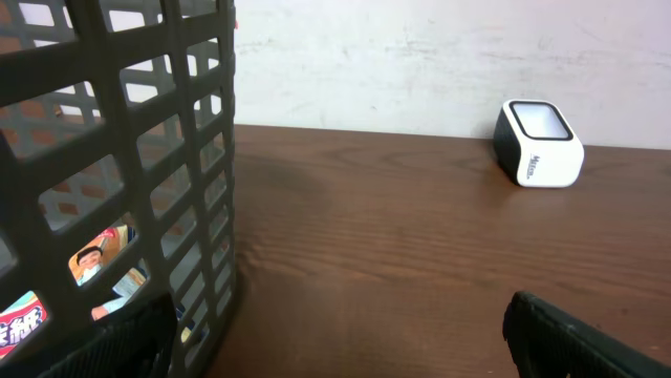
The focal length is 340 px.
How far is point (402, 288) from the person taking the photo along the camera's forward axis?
12.28 inches

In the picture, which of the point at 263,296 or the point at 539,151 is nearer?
the point at 263,296

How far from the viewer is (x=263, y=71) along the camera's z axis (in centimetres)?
55.7

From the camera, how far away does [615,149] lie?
580mm

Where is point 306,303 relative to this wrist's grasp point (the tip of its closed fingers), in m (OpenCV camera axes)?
(-0.026, 0.065, 0.199)

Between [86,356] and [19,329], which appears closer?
[86,356]

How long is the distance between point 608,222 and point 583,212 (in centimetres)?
2.7

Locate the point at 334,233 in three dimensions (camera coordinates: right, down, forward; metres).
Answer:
(-0.003, 0.048, 0.372)

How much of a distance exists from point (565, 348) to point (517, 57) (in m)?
0.560

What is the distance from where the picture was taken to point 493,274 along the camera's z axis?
0.329 m

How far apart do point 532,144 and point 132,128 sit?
0.462 meters

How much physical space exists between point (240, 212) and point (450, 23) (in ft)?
1.331

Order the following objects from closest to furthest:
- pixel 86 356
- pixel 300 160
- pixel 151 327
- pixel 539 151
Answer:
1. pixel 86 356
2. pixel 151 327
3. pixel 539 151
4. pixel 300 160

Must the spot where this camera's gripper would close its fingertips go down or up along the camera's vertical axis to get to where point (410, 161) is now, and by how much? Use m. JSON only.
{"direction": "up", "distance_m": 0.076}

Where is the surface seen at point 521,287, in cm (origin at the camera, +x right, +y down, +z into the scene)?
(17.3, 9.2, 31.8)

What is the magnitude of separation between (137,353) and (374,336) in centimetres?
21.8

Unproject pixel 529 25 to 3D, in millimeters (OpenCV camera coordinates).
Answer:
(284, -242, 499)

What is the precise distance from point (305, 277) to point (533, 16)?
1.613ft

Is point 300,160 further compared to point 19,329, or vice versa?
point 300,160

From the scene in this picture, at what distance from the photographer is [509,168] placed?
48.2cm

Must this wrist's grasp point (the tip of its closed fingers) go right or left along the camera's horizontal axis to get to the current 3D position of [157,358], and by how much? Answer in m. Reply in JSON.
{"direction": "left", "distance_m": 0.047}

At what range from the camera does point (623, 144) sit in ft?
1.919

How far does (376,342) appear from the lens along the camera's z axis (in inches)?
10.47

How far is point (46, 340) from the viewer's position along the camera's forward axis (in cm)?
9.3

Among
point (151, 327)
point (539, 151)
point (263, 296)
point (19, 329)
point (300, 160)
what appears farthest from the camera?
point (300, 160)

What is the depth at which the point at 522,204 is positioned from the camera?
0.431 m

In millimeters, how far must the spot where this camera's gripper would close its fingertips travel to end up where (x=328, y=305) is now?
209
